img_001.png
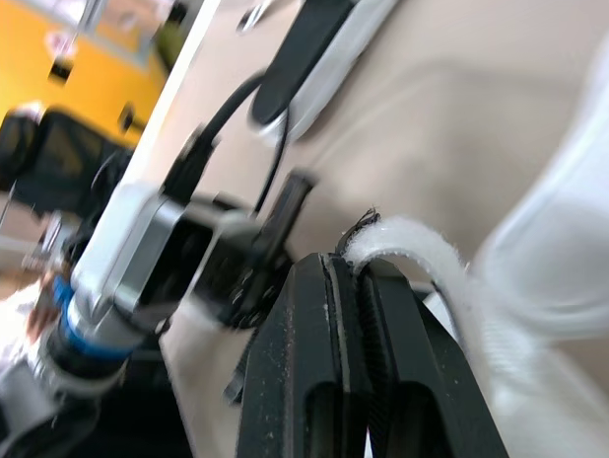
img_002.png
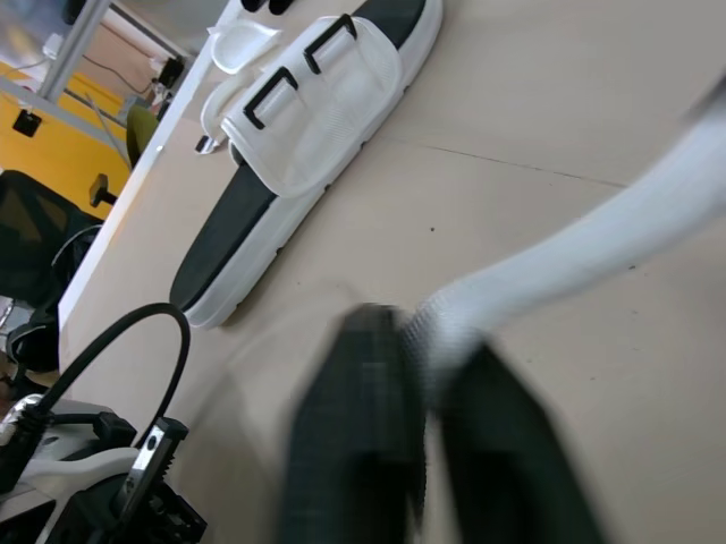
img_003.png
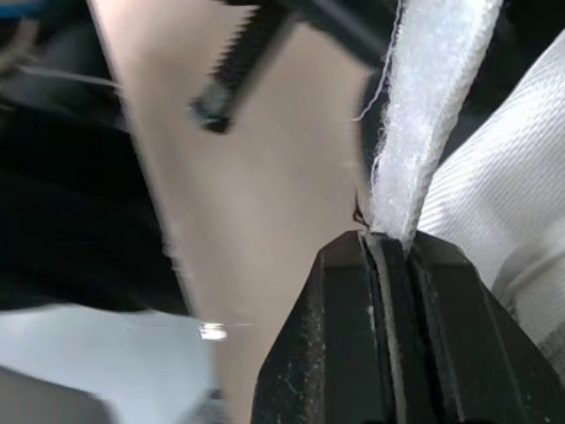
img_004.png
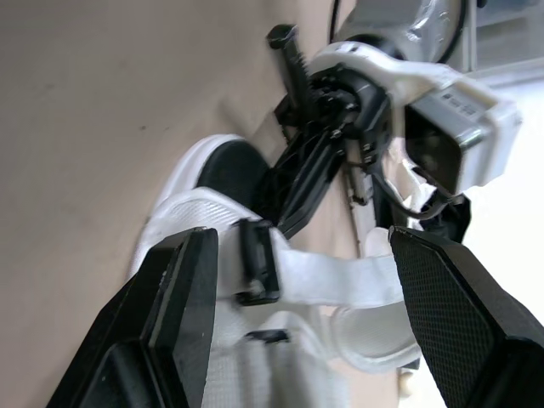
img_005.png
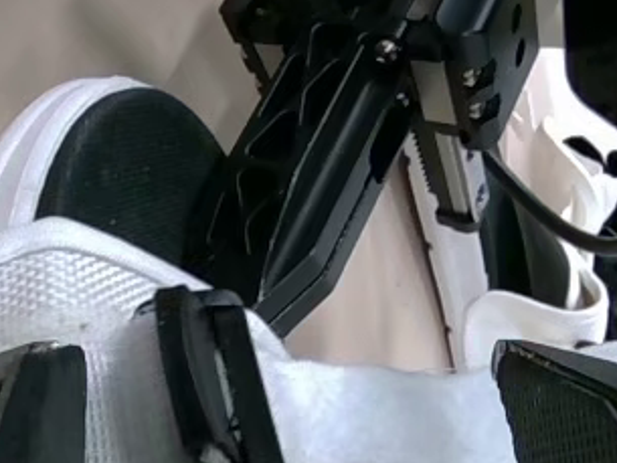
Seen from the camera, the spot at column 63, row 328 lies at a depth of 4.2 inches.
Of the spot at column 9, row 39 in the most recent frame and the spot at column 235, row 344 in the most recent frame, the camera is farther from the spot at column 9, row 39 in the most recent frame.
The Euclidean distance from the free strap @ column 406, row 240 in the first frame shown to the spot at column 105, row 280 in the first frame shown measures 4.4 inches.
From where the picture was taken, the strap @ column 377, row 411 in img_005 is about 4.6 inches away.
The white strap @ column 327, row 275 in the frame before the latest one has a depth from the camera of 5.1 inches.
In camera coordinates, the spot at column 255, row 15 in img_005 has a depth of 6.7 inches.
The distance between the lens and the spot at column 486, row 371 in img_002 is 2.6 inches.
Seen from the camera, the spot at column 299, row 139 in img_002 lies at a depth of 9.5 inches.
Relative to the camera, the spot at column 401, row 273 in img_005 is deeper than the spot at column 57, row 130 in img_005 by 7.7 inches.
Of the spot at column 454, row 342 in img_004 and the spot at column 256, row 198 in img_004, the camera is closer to the spot at column 454, row 342 in img_004.
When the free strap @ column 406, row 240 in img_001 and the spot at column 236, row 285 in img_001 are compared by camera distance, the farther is the spot at column 236, row 285 in img_001.
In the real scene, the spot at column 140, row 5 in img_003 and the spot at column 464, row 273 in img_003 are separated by 11.1 inches, point to point.
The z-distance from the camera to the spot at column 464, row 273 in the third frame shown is 2.9 inches.
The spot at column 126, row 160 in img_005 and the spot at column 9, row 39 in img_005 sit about 1.2 inches from each other.
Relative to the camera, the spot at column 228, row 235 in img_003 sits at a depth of 8.9 inches.
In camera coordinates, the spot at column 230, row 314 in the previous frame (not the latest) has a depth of 4.6 inches.
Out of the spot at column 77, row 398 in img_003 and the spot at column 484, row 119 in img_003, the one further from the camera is the spot at column 77, row 398 in img_003.
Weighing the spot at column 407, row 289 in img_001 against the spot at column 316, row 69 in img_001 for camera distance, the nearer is the spot at column 407, row 289 in img_001.
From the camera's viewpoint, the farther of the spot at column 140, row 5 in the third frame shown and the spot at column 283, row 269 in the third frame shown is the spot at column 140, row 5 in the third frame shown.
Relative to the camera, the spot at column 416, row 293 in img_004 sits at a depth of 3.5 inches.
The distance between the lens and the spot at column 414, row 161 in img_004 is 6.8 inches.
